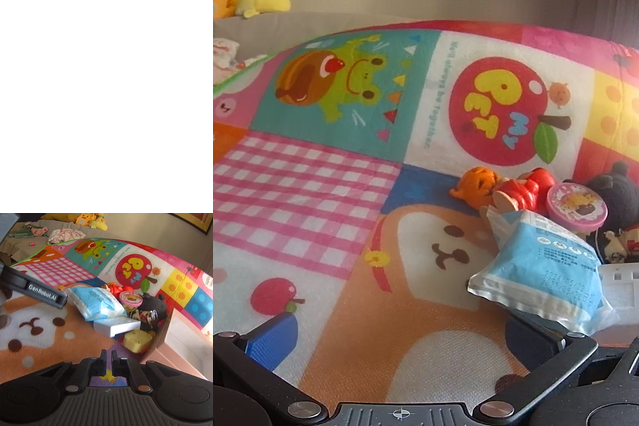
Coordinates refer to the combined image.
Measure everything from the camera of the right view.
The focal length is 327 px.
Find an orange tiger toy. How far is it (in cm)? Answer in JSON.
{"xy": [479, 186], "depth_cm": 29.6}
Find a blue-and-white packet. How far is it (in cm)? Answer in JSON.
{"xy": [538, 270], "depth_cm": 15.9}
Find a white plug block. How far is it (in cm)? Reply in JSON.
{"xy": [621, 292], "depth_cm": 17.7}
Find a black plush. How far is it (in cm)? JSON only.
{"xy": [612, 192], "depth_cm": 24.2}
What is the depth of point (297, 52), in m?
0.38
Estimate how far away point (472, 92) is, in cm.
33.9
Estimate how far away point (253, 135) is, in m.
0.35
